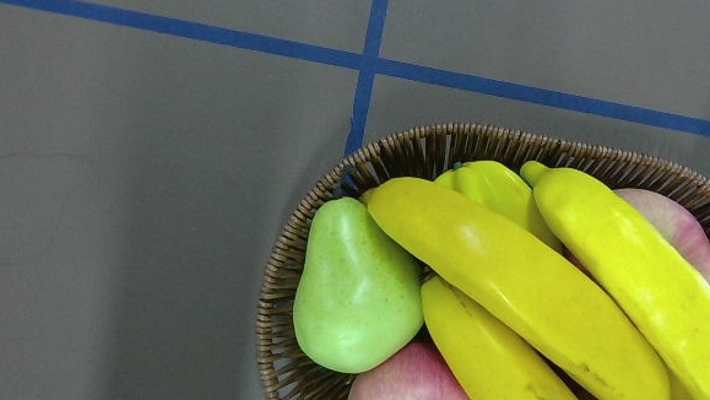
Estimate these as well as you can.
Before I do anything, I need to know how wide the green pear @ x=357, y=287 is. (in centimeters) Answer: 6.3 centimeters
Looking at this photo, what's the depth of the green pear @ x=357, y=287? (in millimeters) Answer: 284 millimeters
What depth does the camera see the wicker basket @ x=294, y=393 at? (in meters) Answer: 0.321 meters
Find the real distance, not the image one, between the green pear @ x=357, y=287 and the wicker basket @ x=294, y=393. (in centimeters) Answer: 8.6 centimeters
